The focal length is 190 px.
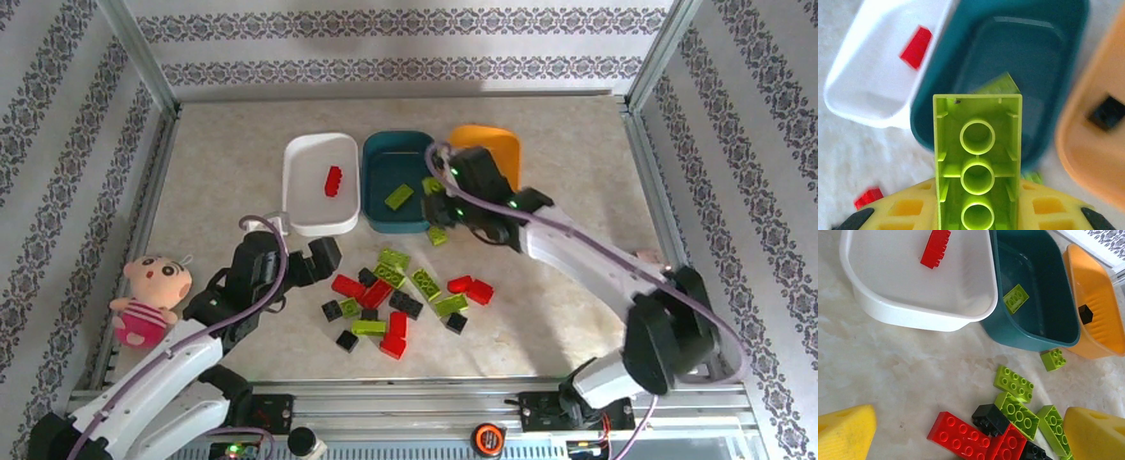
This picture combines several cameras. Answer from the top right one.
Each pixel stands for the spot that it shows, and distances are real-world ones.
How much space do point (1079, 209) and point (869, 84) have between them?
36.9 cm

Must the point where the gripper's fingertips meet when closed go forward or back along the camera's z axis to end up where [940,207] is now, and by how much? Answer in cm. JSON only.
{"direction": "back", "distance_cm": 2.8}

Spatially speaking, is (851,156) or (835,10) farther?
(835,10)

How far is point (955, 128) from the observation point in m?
0.085

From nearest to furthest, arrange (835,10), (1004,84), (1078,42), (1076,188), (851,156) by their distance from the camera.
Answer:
(1078,42) < (1076,188) < (1004,84) < (851,156) < (835,10)

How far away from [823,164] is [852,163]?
6.4cm

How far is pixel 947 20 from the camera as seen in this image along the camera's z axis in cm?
25.2

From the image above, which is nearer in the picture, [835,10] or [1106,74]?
[1106,74]

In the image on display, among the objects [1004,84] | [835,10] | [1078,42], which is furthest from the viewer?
[835,10]

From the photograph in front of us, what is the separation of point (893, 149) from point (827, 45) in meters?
0.309

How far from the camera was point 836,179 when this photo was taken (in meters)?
0.311

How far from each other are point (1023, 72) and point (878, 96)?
24.8 centimetres

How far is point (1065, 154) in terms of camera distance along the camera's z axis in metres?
0.174

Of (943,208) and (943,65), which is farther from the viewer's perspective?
(943,65)

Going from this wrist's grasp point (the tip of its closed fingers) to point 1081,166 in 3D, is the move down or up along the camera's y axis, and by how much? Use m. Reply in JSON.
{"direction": "down", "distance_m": 0.023}

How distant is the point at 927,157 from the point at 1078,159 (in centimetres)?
20.1

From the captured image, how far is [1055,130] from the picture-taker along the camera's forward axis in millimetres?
179

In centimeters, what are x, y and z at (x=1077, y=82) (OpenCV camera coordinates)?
(14.0, -4.6, 24.8)

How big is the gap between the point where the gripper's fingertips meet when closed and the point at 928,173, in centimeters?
19.4

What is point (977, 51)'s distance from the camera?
0.981 feet

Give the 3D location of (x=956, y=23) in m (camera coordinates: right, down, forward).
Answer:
(-0.021, -0.130, 0.260)

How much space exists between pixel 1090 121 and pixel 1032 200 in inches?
7.92

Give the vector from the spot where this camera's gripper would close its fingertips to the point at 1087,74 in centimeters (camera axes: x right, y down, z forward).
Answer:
(11.4, -7.7, 9.2)

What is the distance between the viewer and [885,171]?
291 mm

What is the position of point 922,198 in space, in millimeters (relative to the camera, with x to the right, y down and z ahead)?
(-18, 30, 70)

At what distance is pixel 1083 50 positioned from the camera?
257 mm

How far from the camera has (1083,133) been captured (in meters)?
0.228
